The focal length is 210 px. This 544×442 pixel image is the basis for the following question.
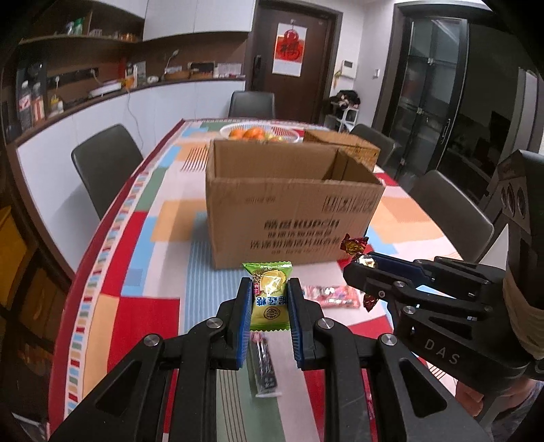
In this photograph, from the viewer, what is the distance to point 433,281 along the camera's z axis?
12.4cm

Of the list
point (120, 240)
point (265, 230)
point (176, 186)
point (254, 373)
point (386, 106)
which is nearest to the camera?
point (254, 373)

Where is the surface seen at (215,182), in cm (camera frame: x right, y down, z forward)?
(-5.5, -5.0, 20.4)

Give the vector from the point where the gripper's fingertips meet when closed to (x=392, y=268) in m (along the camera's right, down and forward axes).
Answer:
(0.095, -0.006, 0.010)

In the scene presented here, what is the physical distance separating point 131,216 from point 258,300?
1.265 ft

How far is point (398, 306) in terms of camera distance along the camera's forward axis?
0.297ft

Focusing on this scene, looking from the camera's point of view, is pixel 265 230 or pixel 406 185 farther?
pixel 406 185

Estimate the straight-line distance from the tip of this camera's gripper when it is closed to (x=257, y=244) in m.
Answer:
0.147

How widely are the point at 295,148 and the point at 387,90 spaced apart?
1898 millimetres

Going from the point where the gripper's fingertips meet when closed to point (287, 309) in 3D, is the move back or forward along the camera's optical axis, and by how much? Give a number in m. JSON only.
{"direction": "back", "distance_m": 0.018}

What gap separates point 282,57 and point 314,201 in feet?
7.964

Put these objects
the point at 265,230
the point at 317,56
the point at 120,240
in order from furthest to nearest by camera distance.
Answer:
the point at 317,56 > the point at 120,240 > the point at 265,230

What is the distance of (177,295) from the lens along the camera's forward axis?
0.861 feet

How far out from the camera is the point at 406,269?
0.433ft

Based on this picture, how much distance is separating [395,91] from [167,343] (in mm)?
2222

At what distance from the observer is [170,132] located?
2.708 feet

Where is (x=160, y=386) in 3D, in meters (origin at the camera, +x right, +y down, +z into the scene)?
(-0.039, 0.055, 0.051)

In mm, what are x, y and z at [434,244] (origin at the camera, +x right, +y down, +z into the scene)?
(420, 34, 410)

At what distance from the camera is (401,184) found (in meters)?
1.601

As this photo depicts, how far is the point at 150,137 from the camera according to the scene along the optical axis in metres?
1.549

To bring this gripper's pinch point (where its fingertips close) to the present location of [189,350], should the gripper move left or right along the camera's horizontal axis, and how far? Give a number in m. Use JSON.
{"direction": "left", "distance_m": 0.028}

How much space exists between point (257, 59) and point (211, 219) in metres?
2.398

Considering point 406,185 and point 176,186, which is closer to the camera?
point 176,186

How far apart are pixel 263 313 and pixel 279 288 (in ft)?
0.056

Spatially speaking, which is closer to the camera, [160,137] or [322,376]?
[322,376]

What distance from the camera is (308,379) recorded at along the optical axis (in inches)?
7.81

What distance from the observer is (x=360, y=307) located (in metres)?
0.278
